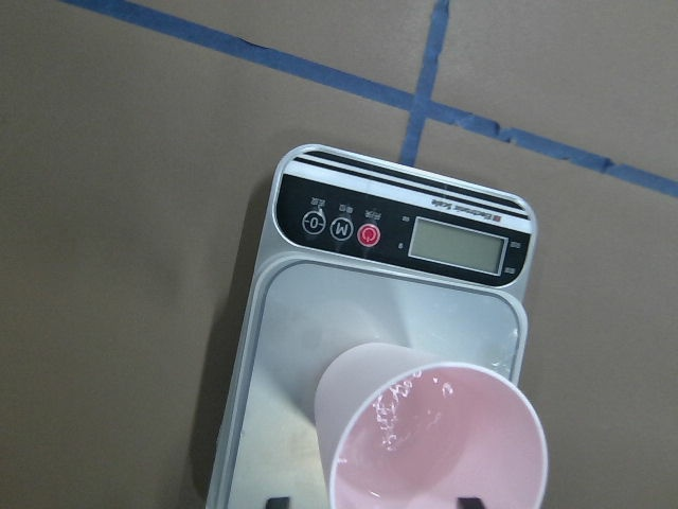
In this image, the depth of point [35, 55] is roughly 23cm.
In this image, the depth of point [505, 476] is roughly 19cm.
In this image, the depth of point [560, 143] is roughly 30cm.
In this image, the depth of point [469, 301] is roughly 25cm.
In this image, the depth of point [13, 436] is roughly 24cm.
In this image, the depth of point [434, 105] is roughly 28cm.
